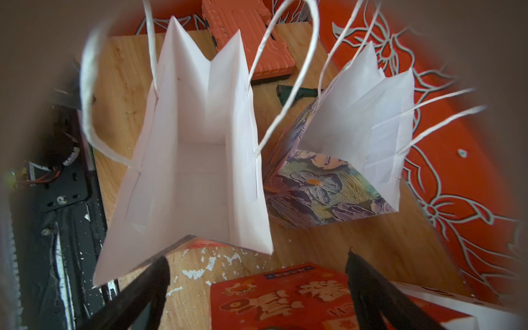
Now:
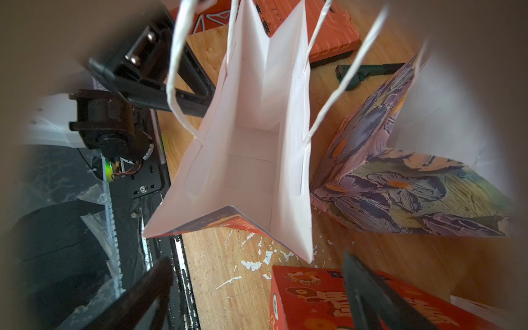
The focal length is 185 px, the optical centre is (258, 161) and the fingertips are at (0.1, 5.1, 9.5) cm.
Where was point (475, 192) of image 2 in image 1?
[356, 184]
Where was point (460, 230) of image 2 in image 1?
[353, 214]
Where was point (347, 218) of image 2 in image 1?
[283, 217]
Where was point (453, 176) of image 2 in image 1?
[344, 172]
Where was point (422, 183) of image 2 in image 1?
[328, 180]
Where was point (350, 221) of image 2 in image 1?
[285, 220]
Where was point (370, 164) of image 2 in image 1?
[289, 164]
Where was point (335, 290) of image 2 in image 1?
[267, 293]
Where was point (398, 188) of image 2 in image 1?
[314, 185]
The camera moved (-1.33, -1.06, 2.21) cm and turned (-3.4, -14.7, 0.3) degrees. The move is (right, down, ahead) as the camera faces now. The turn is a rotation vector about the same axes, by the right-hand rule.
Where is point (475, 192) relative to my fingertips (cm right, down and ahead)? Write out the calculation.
Match in image 1: (356, 184)
Lens distortion: small
With the camera's turn undone = (356, 184) rotated by (3.4, 14.7, -0.3) degrees = (427, 176)
Parallax in x = 427 - 475 = -48 px
Pixels from centre = 427 - 258 = 169 px
Depth = (focal length * move right - pixels from centre * move ahead) / parallax = (185 * (-1.33) - 169 * 2.21) / (-48) = (-246.05 - 373.49) / (-48) = -619.54 / (-48) = 12.9 cm
Right of the camera = (x - centre x) * depth / focal length = (475 - 258) * 12.9 / 185 = 15.1 cm
Down from the camera = (y - centre y) * depth / focal length = (192 - 161) * 12.9 / 185 = 2.2 cm
From the fingertips = (right, down, depth) - fingertips = (15.1, 2.2, 12.9) - (0.1, 5.1, 9.5) = (15.0, -2.9, 3.4) cm
Would the fingertips close on that exact spot? no
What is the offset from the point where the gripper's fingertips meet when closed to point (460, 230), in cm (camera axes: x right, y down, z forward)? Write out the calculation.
Match in image 1: (353, 214)
Lens distortion: small
With the camera's turn undone = (353, 214) rotated by (3.4, 14.7, -0.3) degrees = (422, 210)
Parallax in x = 422 - 460 = -38 px
Pixels from centre = 422 - 258 = 164 px
Depth = (focal length * move right - pixels from centre * move ahead) / parallax = (185 * (-1.33) - 164 * 2.21) / (-38) = (-246.05 - 362.44) / (-38) = -608.49 / (-38) = 16.0 cm
Right of the camera: about 17.5 cm
Down from the camera: about 5.6 cm
From the fingertips = (right, down, depth) - fingertips = (17.5, 5.6, 16.0) - (0.1, 5.1, 9.5) = (17.4, 0.5, 6.5) cm
Would the fingertips close on that exact spot? no
